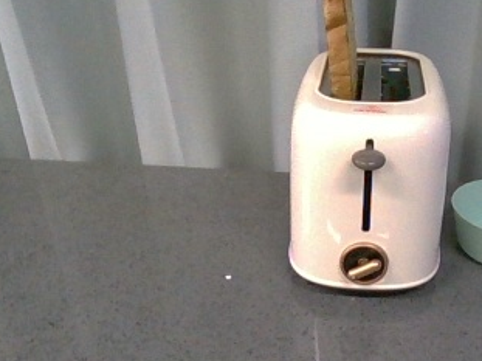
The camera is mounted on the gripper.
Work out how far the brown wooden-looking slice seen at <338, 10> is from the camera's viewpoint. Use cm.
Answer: about 49.9 cm
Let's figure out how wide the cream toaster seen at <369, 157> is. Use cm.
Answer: about 12.4 cm
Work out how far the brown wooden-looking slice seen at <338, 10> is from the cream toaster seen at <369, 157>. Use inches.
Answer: about 5.6 in
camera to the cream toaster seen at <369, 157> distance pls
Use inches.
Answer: about 17.5 in
